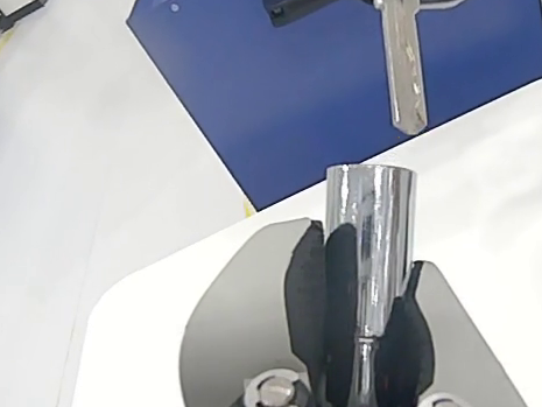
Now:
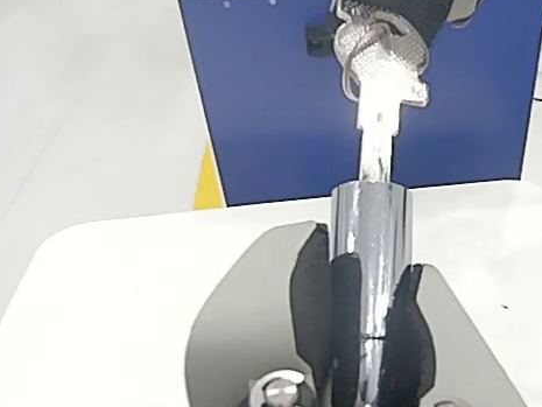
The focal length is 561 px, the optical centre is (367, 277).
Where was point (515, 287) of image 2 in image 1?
out of view
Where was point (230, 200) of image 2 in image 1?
[257, 204]
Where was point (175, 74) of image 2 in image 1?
hidden
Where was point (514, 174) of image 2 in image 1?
out of view
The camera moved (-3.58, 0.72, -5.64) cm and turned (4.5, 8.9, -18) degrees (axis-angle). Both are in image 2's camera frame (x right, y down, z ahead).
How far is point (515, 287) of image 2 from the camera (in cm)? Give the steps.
In image 1: out of view, so can't triangulate
Estimated depth ≈ 54.2 cm
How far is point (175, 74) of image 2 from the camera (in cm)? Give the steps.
In image 1: hidden, so can't triangulate
Estimated depth ≈ 257.6 cm
